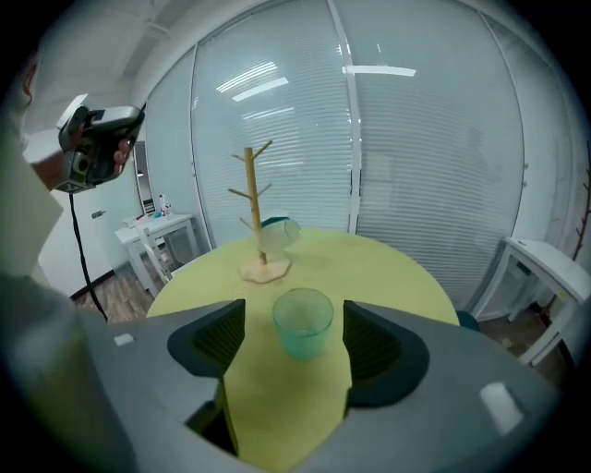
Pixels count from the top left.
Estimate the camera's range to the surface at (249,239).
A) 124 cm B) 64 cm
B
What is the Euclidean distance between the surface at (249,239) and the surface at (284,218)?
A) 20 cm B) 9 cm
A
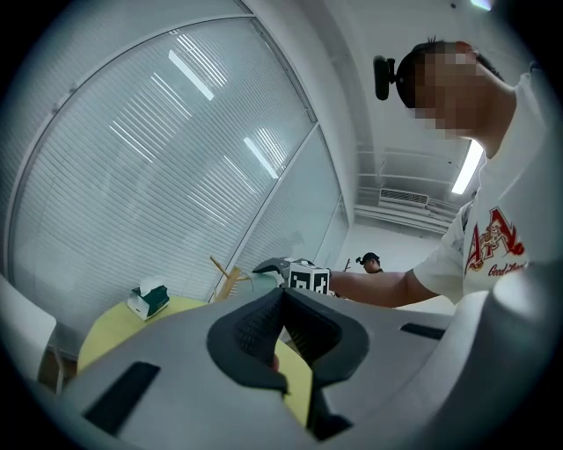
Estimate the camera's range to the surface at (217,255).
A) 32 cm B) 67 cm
B
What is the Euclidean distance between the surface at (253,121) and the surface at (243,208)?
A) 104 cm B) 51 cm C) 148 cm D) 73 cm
B
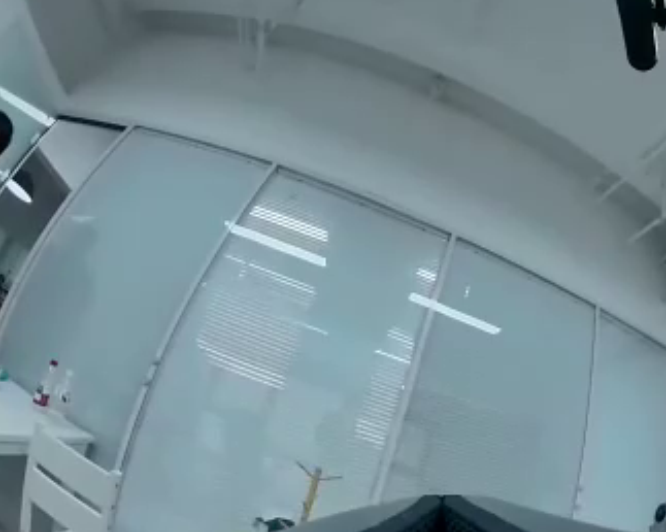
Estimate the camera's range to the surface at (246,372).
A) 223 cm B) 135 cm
B
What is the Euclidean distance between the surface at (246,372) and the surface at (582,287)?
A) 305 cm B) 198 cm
B
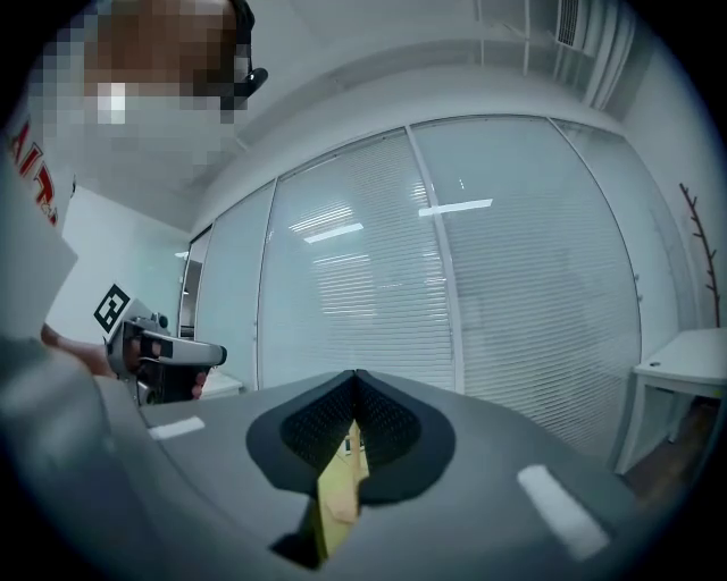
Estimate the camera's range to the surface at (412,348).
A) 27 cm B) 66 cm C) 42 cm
B
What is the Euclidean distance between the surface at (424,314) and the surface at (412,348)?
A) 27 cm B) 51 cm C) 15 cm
C
